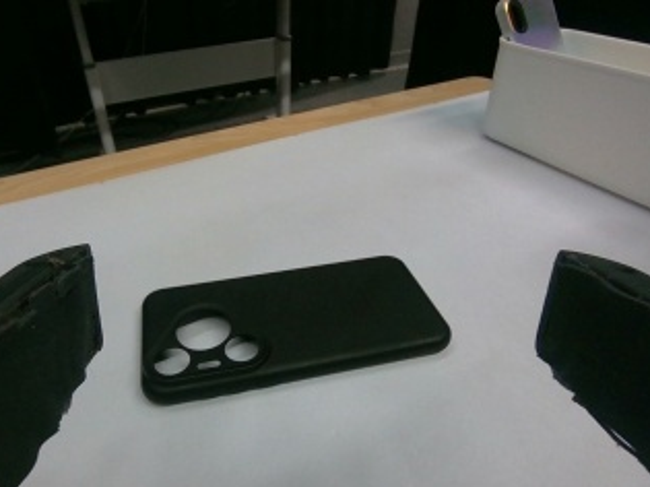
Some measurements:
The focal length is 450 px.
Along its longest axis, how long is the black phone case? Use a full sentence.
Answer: Taking its longest dimension, the black phone case measures about 16.1 centimeters.
